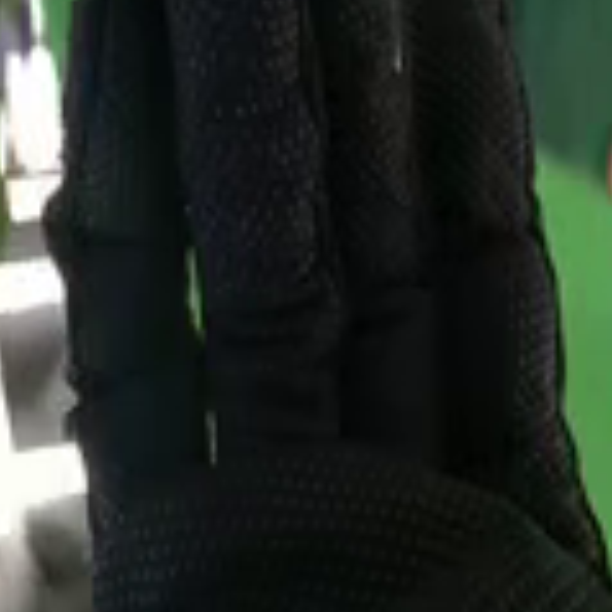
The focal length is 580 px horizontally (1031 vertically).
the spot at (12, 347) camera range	3.823 meters
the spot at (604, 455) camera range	1.377 meters
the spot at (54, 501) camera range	3.993 meters
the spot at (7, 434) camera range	3.828 meters
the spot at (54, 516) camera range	4.001 meters
